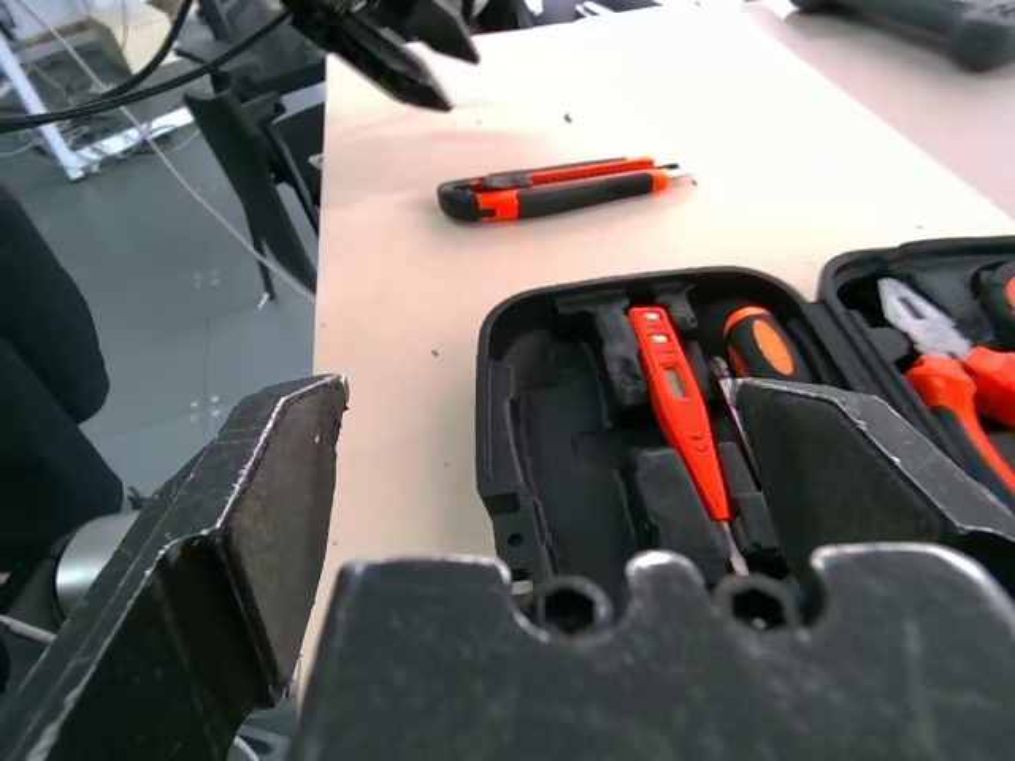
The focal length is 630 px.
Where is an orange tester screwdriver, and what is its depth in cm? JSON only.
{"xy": [677, 403], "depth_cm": 24.0}
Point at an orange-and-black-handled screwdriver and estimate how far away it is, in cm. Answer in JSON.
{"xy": [763, 352], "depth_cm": 25.0}
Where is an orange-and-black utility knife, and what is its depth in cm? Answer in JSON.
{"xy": [527, 194], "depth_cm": 36.7}
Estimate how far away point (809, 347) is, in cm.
25.4
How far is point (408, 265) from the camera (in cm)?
36.3
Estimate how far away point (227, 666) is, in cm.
6.3
